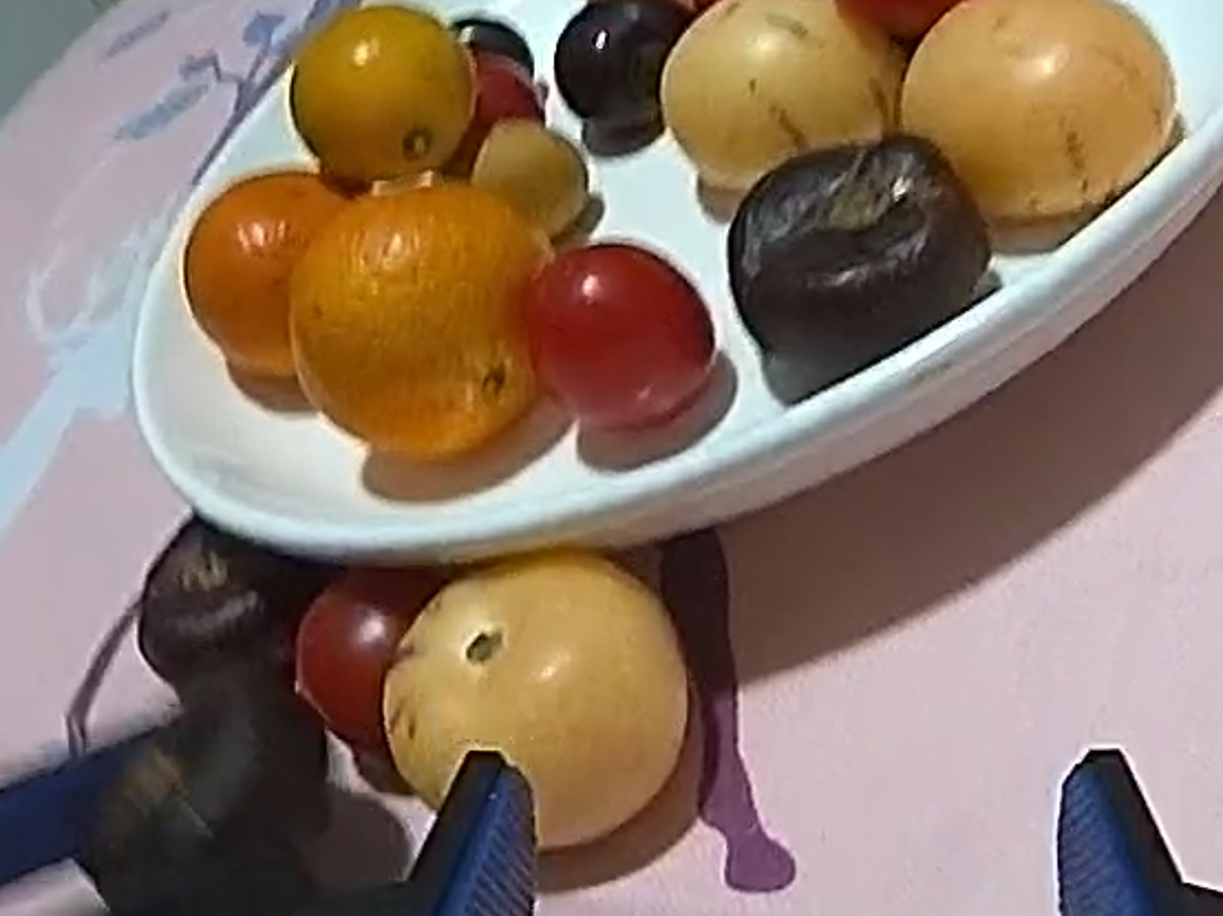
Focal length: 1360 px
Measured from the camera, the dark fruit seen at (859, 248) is 19.3 cm away.
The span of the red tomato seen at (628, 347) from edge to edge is 2.7 cm.
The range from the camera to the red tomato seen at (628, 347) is 20.2 cm.
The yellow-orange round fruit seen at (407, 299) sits 20.6 cm from the camera.
